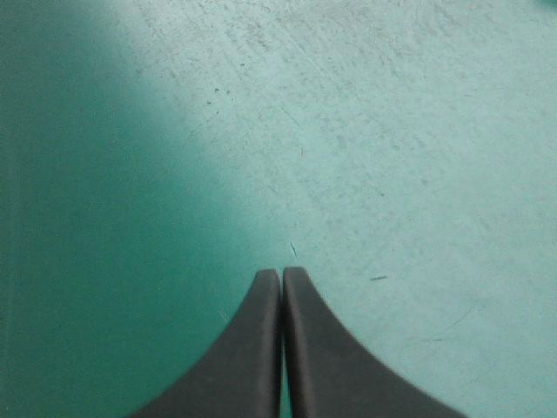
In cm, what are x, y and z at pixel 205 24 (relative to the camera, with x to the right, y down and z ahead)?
(-5.9, -13.7, 36.6)

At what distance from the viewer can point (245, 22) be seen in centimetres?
35.6

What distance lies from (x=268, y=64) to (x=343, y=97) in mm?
69

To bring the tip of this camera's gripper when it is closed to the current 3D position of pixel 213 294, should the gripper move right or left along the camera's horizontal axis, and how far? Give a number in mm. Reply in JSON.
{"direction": "left", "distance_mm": 37}

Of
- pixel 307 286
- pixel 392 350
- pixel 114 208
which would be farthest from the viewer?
pixel 114 208

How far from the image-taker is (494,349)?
207 millimetres

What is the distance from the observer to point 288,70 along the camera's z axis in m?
0.321

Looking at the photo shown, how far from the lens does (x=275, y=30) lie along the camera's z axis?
344 millimetres

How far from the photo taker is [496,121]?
0.263 metres

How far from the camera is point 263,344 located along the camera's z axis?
0.079 meters

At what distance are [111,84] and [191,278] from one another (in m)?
0.190

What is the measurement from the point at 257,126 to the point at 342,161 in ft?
0.223

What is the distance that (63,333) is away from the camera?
0.261 m

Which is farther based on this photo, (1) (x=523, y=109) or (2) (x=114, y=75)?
(2) (x=114, y=75)

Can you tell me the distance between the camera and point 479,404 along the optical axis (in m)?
0.198

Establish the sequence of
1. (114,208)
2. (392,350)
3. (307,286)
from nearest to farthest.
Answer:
(307,286), (392,350), (114,208)

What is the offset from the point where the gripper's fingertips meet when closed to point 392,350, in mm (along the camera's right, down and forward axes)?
(57, 50, 97)

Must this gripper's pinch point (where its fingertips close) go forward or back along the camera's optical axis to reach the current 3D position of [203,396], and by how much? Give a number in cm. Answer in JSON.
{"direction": "back", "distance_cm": 5.7}

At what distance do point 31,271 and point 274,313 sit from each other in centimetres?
25.6

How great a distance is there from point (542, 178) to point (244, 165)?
17.6 cm

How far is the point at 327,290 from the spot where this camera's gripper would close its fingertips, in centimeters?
12.4

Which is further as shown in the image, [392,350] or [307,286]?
[392,350]

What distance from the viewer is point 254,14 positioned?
1.175 ft

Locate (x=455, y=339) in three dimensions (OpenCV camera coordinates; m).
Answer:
(0.088, 0.075, 0.213)

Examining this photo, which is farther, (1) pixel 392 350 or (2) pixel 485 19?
(2) pixel 485 19

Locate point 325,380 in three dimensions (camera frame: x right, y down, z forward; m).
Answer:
(0.008, 0.030, 0.067)

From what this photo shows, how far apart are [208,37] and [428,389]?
0.297 meters
